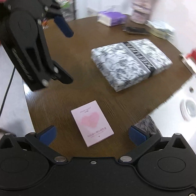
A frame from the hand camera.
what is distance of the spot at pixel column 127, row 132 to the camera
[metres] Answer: 0.265 m
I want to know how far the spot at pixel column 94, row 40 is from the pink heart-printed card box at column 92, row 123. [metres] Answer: 0.358 m
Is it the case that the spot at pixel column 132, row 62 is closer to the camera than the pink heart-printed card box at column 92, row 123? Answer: no
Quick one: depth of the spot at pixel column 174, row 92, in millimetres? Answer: 340 mm
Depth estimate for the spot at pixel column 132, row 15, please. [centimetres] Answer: 57.8 cm
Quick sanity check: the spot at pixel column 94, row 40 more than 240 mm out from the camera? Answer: yes
